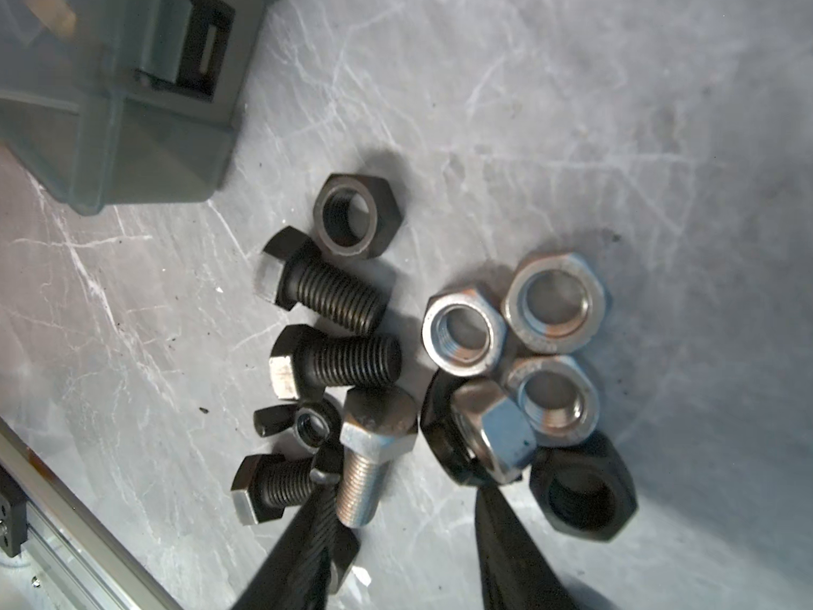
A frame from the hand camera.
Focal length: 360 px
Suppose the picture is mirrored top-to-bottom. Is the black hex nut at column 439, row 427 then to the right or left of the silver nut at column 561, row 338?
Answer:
left
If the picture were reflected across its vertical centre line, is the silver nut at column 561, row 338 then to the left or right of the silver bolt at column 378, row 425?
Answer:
left
